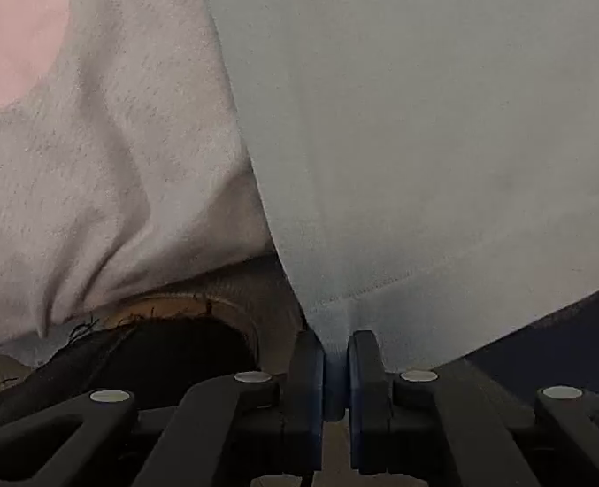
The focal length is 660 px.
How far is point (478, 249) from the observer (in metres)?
0.210

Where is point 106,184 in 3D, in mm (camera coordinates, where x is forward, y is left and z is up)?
(202, 61, 18)

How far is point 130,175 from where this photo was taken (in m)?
0.203

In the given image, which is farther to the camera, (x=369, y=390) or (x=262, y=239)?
(x=262, y=239)

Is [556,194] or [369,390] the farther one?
[556,194]

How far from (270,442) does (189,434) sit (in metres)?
0.016

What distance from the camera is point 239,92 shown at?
7.90 inches

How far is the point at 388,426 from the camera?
100 millimetres

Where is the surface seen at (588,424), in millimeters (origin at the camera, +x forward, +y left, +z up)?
(82, -39, -25)

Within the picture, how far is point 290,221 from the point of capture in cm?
20.4

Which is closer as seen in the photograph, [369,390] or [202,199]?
[369,390]

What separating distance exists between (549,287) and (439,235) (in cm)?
4.2

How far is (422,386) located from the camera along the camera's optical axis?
0.339ft

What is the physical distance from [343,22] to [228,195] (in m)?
0.065

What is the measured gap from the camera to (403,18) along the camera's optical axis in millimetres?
198

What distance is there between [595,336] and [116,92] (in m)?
0.256

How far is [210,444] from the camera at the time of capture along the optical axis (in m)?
0.083

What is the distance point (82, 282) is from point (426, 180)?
11.6 centimetres

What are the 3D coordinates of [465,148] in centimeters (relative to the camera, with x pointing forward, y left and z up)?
(20.6, -5.3, 3.0)

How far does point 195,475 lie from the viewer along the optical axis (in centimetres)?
7.5

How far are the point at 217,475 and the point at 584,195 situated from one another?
0.595 ft
